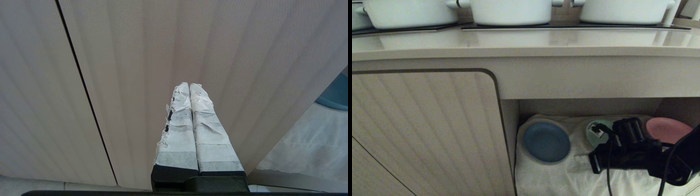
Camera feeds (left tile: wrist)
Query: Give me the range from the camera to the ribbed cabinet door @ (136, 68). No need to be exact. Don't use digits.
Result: Twenty-eight centimetres.
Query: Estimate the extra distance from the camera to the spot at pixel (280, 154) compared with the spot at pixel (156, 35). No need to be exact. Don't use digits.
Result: Twenty-one centimetres.
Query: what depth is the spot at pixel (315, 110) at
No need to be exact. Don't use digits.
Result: Forty centimetres.
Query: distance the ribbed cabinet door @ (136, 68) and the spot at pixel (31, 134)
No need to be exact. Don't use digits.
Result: Thirty-four centimetres.
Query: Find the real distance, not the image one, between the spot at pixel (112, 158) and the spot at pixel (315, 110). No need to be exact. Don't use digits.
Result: Fifty-one centimetres.
